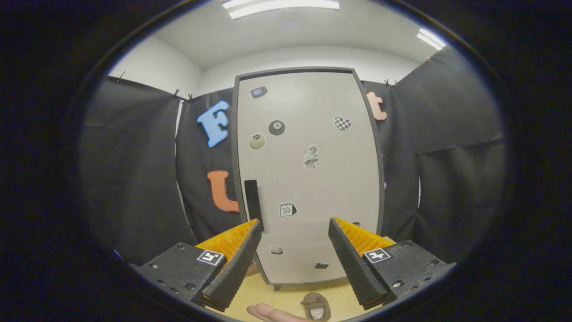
1. Depth of point (390, 101) from the viewer? Roughly is fine.
85cm
2. Does point (286, 82) appear deeper in the image than point (208, 213)? Return a boolean.
False
3. What is the true 3D distance from point (205, 161) to point (390, 101)? Roughly is fine.
155cm
4. Is the distance from the camera to point (303, 173) smaller than the distance from the camera to point (205, 161)? Return a boolean.
True
5. What is the depth value of point (291, 224)? Roughly is fine.
35cm
6. How far is point (294, 103) from where the picture was taken? Roughly is fine.
37cm
7. What distance is there between point (303, 173) and point (208, 213)? Roughly is fine.
96cm
